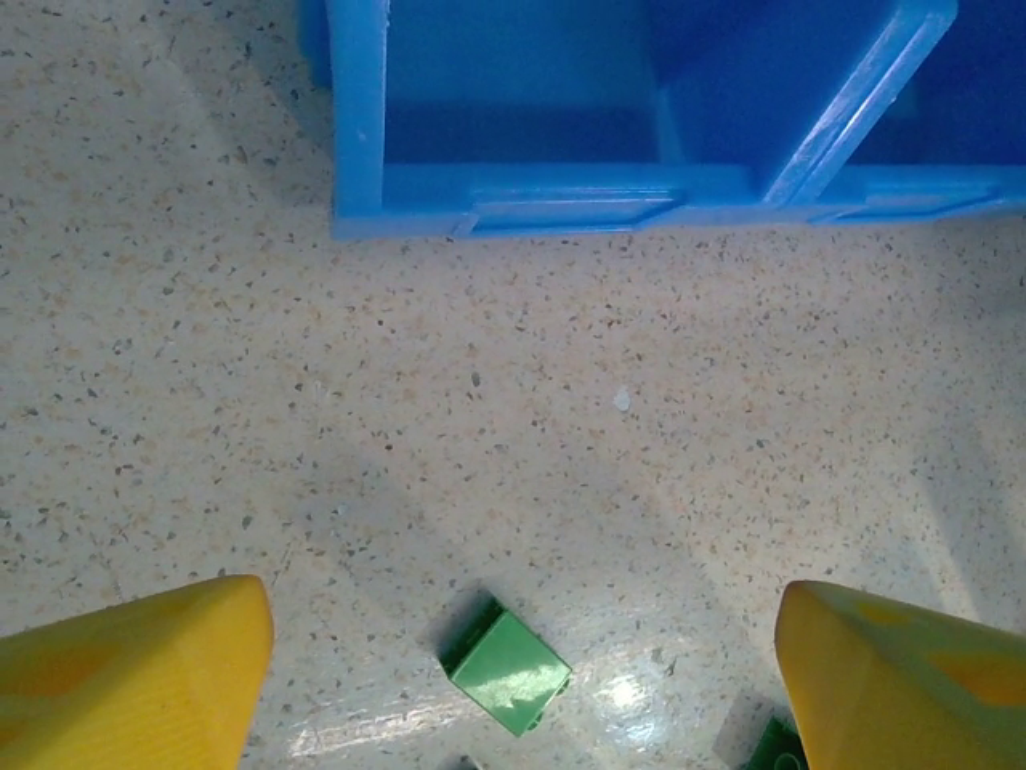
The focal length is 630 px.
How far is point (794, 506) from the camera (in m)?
0.289
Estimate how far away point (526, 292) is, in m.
0.246
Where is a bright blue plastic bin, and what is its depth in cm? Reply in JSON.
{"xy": [492, 116], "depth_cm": 23.8}
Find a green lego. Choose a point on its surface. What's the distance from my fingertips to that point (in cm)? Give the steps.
Where the fingertips would meet: at (521, 613), depth ≈ 9.3 cm
Green lego: at (500, 664), depth ≈ 22.7 cm
Forward = object depth - fingertip depth = 22.7 - 9.3 = 13.4 cm
Right of the fingertips ≈ -0.6 cm
Down from the fingertips ≈ 6.8 cm
Distance = √(forward² + right² + down²) = √(13.4² + (-0.6)² + 6.8²) = 15.0 cm
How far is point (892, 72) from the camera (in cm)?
17.5
